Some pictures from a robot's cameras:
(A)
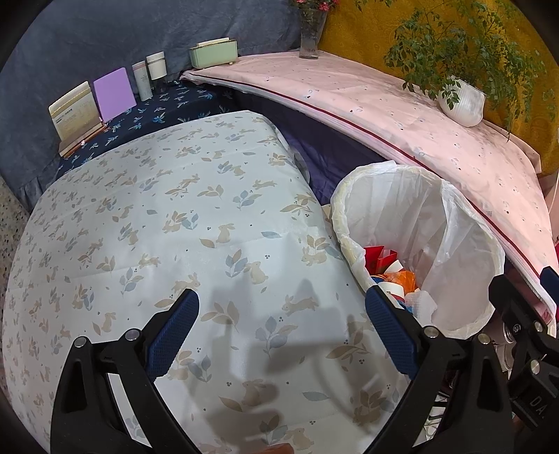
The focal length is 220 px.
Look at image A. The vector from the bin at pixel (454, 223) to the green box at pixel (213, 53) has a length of 95.0 cm.
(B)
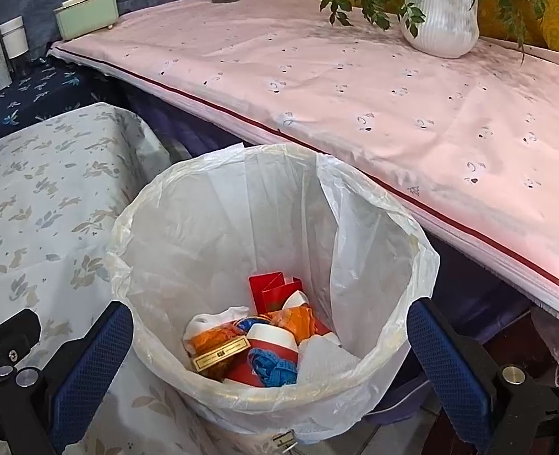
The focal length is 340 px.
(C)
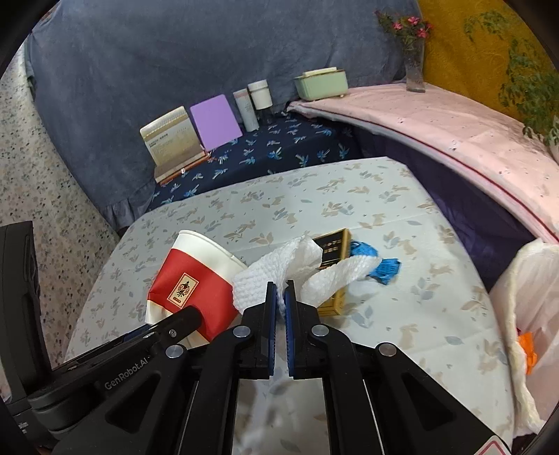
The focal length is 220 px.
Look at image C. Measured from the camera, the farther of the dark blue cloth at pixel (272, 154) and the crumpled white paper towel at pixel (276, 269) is the dark blue cloth.
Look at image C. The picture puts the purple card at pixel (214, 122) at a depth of 77.8 cm.
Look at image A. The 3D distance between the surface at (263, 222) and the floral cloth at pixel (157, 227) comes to 12.8 cm.
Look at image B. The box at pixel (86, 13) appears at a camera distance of 71.7 cm.
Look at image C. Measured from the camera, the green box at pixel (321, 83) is 66.2 cm away.
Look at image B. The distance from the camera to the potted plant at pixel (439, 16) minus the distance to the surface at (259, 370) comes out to 15.2 cm.
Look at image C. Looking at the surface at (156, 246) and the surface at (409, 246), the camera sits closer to the surface at (409, 246).
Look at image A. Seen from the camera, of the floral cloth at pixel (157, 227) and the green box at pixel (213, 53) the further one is the green box.
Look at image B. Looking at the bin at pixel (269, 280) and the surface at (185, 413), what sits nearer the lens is the surface at (185, 413).
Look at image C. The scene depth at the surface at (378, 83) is 83.0 cm.
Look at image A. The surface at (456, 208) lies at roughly 24.1 cm from the camera.
